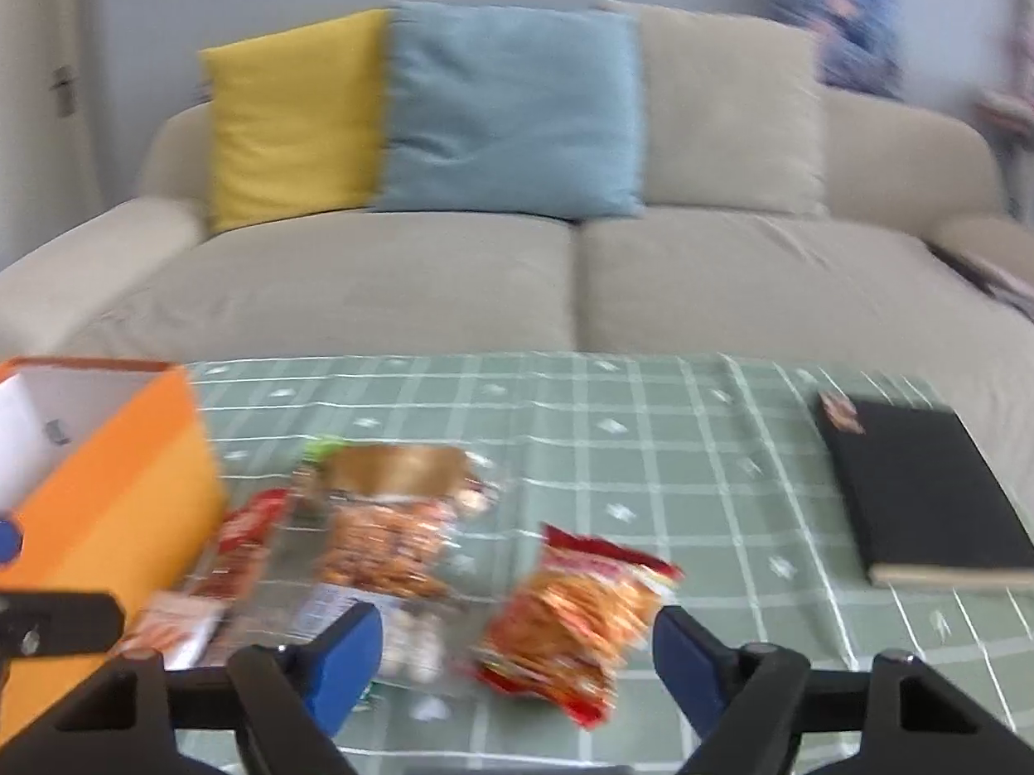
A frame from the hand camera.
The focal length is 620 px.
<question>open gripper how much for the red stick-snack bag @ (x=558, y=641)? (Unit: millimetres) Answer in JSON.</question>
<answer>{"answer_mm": 57}</answer>
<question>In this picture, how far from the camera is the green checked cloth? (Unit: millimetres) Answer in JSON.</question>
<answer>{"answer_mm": 421}</answer>
